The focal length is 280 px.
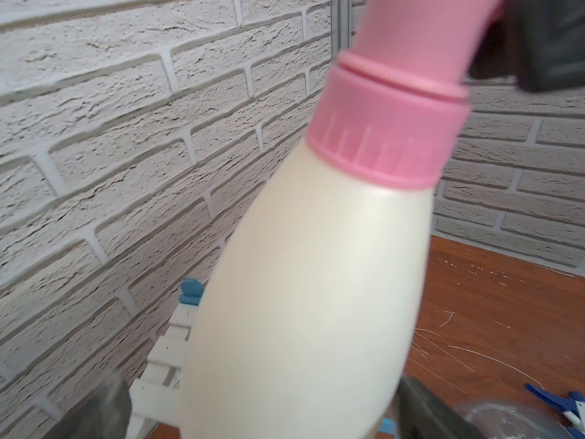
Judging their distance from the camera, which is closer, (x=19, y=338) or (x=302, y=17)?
(x=19, y=338)

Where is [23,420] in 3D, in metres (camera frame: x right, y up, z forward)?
(-0.312, -0.218, 0.289)

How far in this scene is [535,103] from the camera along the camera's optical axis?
1.718 feet

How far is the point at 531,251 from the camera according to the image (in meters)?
0.643

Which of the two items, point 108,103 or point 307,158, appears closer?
point 307,158

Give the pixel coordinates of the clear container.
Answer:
[522, 431]

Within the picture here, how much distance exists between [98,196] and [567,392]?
658 millimetres

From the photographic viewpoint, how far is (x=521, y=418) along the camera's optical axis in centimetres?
33.7

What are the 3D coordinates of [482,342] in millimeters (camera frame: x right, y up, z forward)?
(304, -187, 487)

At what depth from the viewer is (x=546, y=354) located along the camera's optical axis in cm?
46.5

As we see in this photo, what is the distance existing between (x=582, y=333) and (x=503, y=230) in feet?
0.726

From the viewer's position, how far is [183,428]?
8.5 cm

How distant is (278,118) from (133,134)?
276 millimetres

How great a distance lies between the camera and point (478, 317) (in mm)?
522

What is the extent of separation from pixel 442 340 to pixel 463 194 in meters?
0.316

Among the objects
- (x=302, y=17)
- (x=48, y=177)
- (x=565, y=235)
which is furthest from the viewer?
(x=565, y=235)

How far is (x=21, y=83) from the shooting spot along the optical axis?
0.755 ft

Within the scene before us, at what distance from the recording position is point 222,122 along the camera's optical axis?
1.407ft
